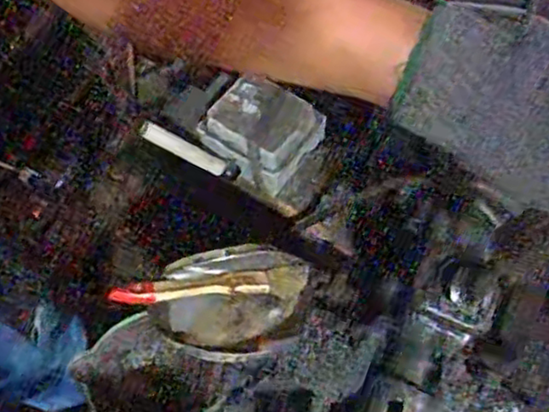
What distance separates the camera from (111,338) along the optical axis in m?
0.633

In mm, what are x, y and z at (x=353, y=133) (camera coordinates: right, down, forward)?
(93, -86, 765)

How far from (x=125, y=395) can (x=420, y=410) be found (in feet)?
0.924

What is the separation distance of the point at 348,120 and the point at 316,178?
0.082 m

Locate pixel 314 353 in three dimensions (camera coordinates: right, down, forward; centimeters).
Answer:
(3.9, 14.3, 63.1)

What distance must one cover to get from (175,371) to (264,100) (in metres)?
0.337

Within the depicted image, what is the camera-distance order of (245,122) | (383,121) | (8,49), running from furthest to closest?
(245,122) → (383,121) → (8,49)

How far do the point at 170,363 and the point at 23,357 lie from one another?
131mm

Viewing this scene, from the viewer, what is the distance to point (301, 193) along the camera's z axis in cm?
79.9

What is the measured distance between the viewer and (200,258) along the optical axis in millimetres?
612

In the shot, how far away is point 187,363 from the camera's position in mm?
639

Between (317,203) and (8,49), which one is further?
(317,203)

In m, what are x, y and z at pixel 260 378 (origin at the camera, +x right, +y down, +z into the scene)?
(-0.014, 0.168, 0.640)

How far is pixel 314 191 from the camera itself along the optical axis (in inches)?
31.31

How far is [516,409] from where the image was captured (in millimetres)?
602

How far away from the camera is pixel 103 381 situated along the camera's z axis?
626mm

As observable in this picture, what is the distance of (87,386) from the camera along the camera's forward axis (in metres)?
0.622

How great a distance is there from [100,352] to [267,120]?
1.123 ft

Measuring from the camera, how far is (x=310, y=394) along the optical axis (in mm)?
635

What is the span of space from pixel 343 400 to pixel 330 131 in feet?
1.025

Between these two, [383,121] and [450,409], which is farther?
[383,121]

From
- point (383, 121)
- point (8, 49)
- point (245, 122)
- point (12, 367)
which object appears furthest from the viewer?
point (245, 122)

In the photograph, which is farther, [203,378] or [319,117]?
[319,117]
